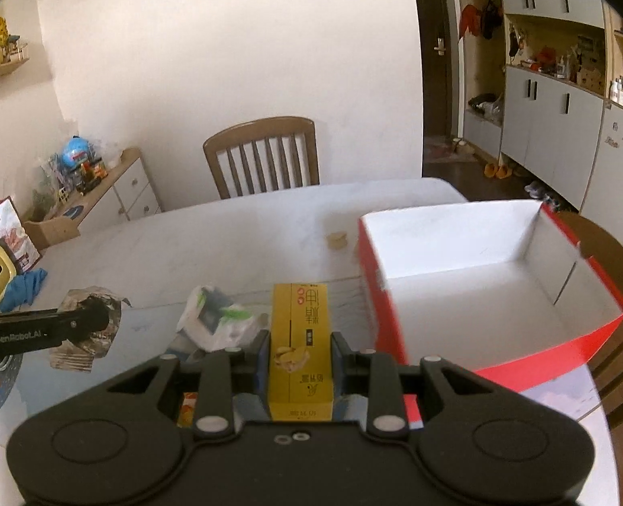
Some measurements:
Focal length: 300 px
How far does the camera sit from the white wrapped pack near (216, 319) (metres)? Around 0.321m
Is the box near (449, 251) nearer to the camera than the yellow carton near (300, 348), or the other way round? The yellow carton
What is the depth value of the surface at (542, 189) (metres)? Around 1.782m
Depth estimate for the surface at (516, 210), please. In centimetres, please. Around 34.3cm
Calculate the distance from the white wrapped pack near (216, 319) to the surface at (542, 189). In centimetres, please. Around 246.9cm
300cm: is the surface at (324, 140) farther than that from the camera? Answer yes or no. No
